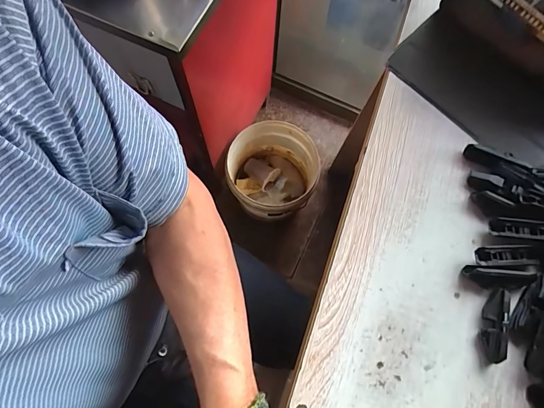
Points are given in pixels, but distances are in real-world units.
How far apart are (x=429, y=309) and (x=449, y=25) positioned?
1.193ft

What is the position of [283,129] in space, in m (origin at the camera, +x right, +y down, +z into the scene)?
(0.033, -0.217, 1.000)

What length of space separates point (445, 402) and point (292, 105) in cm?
109.5

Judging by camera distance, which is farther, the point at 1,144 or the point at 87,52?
the point at 87,52

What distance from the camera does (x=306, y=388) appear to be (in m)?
0.340

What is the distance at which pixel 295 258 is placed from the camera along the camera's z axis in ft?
3.673

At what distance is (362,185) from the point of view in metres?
0.408

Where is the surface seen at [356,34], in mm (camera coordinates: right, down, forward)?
(278, -553, 1125)

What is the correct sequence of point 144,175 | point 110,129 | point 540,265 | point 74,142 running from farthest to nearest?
point 540,265, point 144,175, point 110,129, point 74,142

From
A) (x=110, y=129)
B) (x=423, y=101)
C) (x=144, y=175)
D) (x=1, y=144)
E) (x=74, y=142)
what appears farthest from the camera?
(x=423, y=101)

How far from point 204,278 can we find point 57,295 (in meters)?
0.114

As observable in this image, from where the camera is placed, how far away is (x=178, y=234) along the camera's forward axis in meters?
0.321

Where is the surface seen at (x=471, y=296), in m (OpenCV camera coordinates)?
(0.215, 0.100, 0.373)

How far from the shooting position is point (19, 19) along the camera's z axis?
19.3 cm

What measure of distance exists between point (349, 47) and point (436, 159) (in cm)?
89.4

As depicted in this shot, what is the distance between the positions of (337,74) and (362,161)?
0.954 m

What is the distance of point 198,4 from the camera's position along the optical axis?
53.0 centimetres

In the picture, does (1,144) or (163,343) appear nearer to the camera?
(1,144)

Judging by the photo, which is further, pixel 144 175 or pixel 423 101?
pixel 423 101

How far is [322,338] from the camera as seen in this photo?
35.4 cm

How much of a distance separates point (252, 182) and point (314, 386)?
2.709 ft

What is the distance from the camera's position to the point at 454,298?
37.4cm

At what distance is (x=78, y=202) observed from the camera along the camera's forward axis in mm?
240
